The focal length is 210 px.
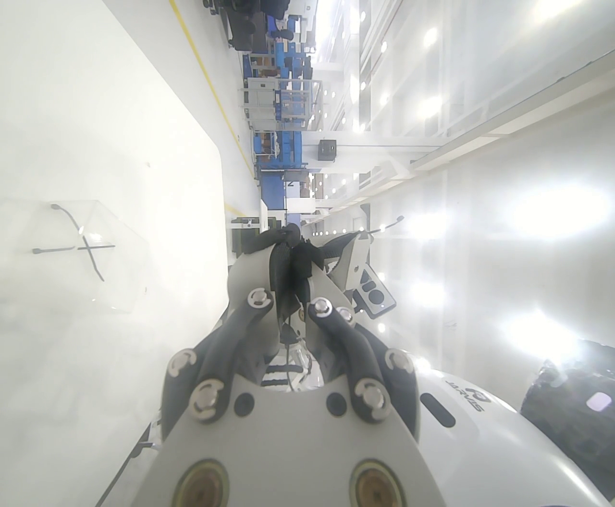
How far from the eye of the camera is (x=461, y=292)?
12.740ft

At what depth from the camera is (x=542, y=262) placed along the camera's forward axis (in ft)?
9.914

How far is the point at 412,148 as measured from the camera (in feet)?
14.264

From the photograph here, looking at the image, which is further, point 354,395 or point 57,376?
point 57,376

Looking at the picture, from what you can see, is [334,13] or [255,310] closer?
[255,310]

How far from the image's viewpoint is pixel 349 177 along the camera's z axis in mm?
5903

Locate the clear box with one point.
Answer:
(28,220)

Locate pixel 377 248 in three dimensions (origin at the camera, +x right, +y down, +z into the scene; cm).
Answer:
(214.5, -9.0, 558.5)

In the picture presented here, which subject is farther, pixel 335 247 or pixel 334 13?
pixel 334 13

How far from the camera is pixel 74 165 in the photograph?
9.12 inches

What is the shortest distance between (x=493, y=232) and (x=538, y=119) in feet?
5.303

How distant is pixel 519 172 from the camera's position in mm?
3158

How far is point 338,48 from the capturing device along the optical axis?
4.857 m

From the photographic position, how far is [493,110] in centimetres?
325.2

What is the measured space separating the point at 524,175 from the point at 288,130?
3.956 meters

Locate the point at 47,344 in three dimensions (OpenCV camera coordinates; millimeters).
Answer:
(-229, 85, 198)

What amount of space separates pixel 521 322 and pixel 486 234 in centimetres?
141.6

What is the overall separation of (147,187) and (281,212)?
15.208 ft
